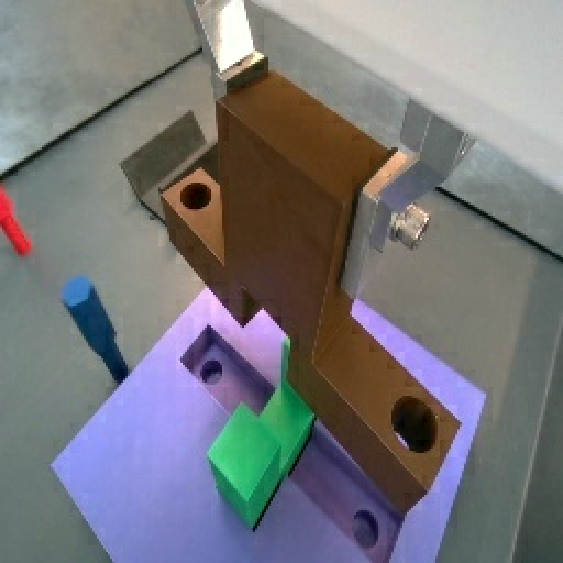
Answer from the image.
<question>I'm trying to figure out if the surface at (179, 520) or the surface at (306, 328) is closer to the camera. Which?</question>
<answer>the surface at (306, 328)</answer>
<question>what depth is the surface at (539, 425) at</question>
<answer>31.0 cm</answer>
<question>Could you figure out which of the surface at (152, 491) and the surface at (396, 196) is farther away?</question>
<answer>the surface at (152, 491)</answer>
<question>Would you say the surface at (531, 509) lies more than 50 cm from where the camera is?</question>
<answer>no</answer>
<question>At what distance from the camera does the surface at (383, 436) appear?</question>
<answer>15.2 cm</answer>
<question>Say how far the surface at (306, 328) is from the surface at (179, 520).</question>
<answer>14.1 cm</answer>
